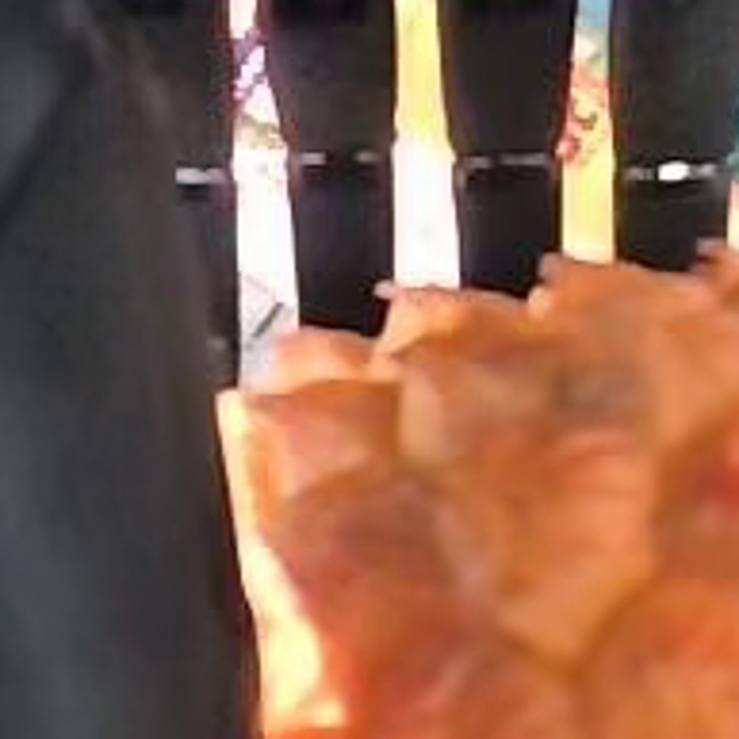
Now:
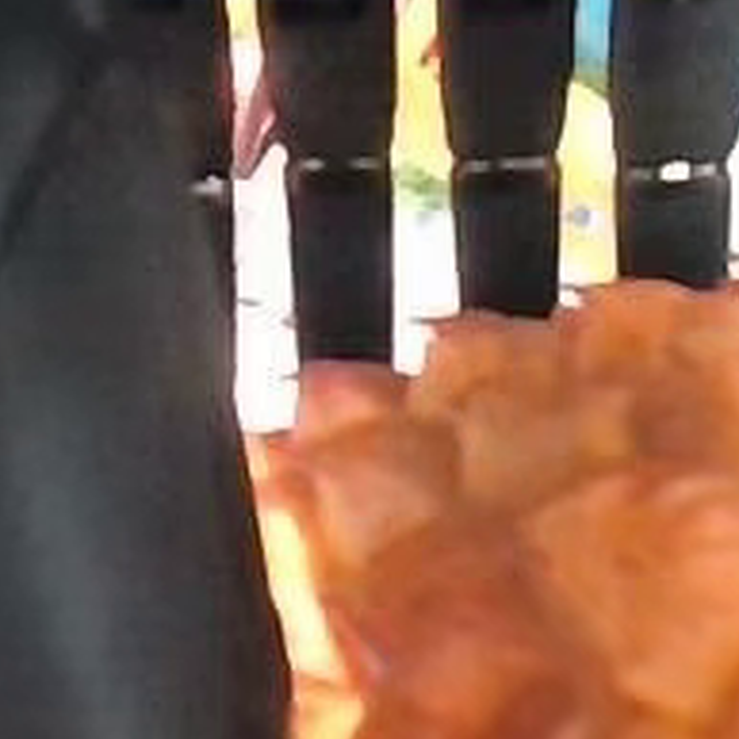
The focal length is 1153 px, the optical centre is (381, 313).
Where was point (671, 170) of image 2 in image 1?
on the gripper
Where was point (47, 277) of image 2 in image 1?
on the gripper
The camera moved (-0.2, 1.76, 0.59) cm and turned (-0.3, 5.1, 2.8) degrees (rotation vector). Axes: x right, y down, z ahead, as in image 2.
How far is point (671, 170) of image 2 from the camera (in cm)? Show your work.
Same point in image 1: it moves with the camera, so can't triangulate
Depth by eye ≈ 12.9 cm
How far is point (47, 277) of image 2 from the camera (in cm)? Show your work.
Same point in image 1: it moves with the camera, so can't triangulate
Depth by eye ≈ 5.6 cm
